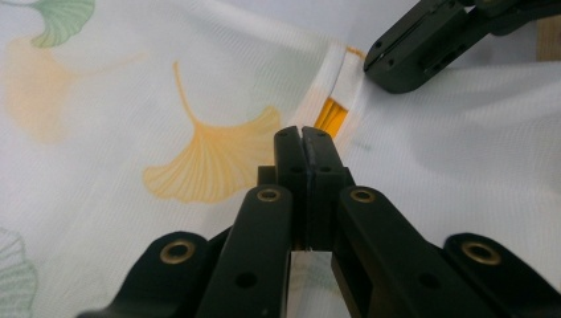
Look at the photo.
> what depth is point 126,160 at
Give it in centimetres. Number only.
11.6
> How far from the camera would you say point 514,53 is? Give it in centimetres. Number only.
14.5
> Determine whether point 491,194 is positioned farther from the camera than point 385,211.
Yes.
